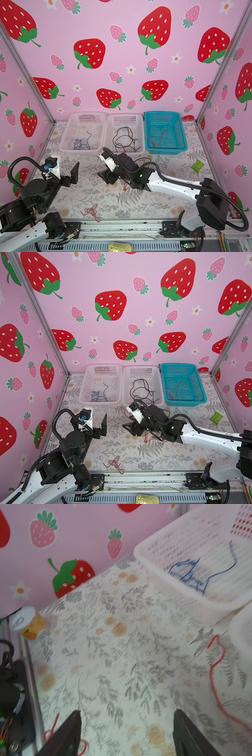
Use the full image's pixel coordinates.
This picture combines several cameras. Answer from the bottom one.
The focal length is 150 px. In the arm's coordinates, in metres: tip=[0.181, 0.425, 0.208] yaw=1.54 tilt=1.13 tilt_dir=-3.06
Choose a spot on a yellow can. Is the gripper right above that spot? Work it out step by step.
Yellow can: at (29, 623)
Going straight down, the gripper lands at: (153, 743)
Offset right in the picture ≈ -0.285 m
Offset up in the picture ≈ 0.230 m
Picture right, in the arm's axes = (cos(yaw), sin(yaw)) = (cos(1.54), sin(1.54)) = (0.031, 1.000)
Picture up, in the arm's axes = (-sin(yaw), cos(yaw)) = (-1.000, 0.031)
Move = offset right × picture right + offset up × picture up = -0.285 × (0.031, 1.000) + 0.230 × (-1.000, 0.031) = (-0.239, -0.278) m
New position = tip + move = (0.181, 0.425) + (-0.239, -0.278) = (-0.058, 0.147) m
Distance to move = √((-0.239)² + (-0.278)²) = 0.367 m
Lined up (within 0.02 m)? 0.367 ≥ 0.02, so no
